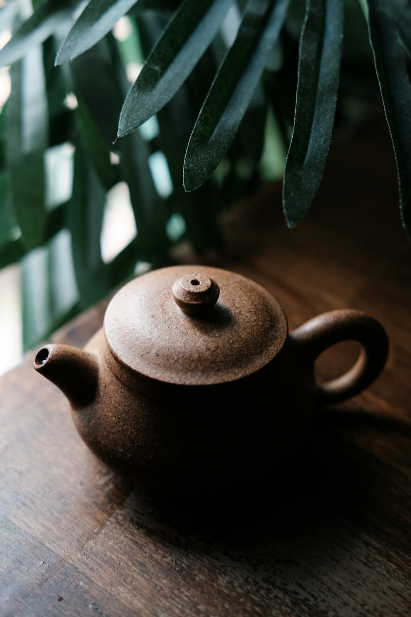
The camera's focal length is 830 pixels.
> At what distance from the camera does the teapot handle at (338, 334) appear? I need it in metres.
Looks like 0.362 m.
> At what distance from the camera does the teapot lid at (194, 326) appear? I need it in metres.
Looks like 0.336 m.
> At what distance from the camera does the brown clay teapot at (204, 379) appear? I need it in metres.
Looks like 0.322 m.
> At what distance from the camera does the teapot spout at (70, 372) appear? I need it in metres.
Looks like 0.341 m.
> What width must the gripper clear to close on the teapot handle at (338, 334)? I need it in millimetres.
About 37 mm, judging by the image.
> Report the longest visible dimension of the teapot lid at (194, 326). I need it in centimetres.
around 7.4 cm
